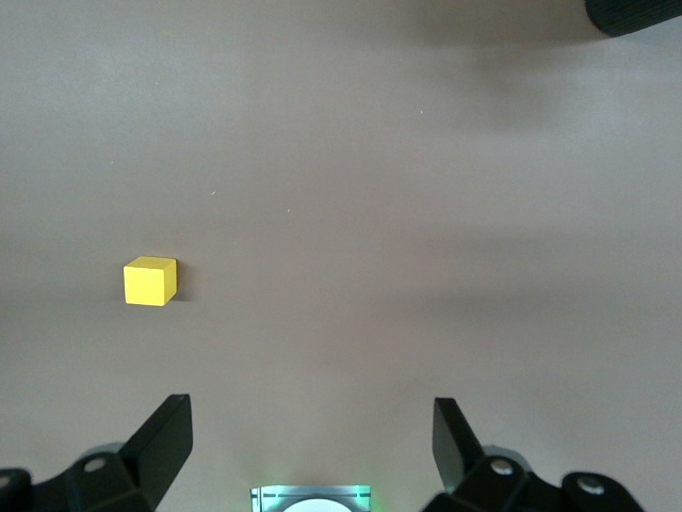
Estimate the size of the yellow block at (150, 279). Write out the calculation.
Real size ≈ 6.2 cm
Opposite edges: (150, 257), (150, 304)
Size in pixels = 304 - 257 = 47 px
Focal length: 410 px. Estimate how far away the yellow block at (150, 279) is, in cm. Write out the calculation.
Distance = focal length * real size / size in pixels = 410 * 6.2 / 47 = 54.1 cm
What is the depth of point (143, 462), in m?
0.114
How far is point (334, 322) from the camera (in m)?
0.590
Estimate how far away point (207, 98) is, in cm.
49.9
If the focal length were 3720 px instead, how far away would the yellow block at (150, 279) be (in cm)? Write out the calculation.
Distance = focal length * real size / size in pixels = 3720 * 6.2 / 47 = 490.7 cm
